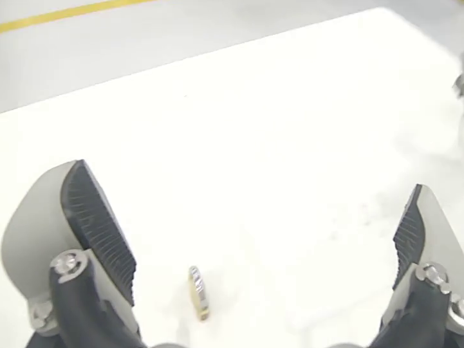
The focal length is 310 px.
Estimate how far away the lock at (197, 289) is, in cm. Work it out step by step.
Physical size ≈ 5.3 cm
Edge pixels: (192, 265), (204, 320)
Size in the image = √((204 - 192)² + (320 - 265)²) = 56 px
Distance = focal length × physical size / size in the image = 310 × 5.3 / 56 = 29.3 cm
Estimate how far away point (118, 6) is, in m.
1.750
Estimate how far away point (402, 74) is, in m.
0.581
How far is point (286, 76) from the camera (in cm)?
51.6
